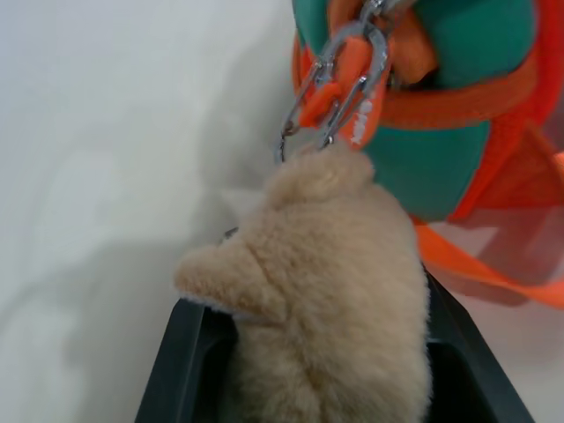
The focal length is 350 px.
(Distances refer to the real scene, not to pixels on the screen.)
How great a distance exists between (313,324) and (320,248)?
0.01 m

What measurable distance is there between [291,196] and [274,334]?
0.03m

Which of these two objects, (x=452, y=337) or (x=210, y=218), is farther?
(x=210, y=218)

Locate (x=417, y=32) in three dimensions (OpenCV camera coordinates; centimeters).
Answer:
(3.2, -4.2, 8.0)

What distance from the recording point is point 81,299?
0.17 m

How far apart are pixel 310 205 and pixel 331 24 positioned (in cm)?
4.8

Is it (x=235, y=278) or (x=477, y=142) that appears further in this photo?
(x=477, y=142)

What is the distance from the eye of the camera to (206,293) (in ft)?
0.20

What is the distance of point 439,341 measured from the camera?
61 mm

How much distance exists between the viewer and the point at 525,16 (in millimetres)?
73

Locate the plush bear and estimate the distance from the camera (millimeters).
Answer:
[326,291], 58 millimeters

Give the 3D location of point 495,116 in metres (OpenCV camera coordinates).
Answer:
(0.060, -0.027, 0.096)

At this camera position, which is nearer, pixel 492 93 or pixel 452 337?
pixel 452 337

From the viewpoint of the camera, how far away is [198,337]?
0.197ft

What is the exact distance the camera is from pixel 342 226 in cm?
6.2

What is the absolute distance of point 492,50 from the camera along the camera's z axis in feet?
0.26

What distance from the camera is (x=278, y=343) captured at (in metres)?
0.06
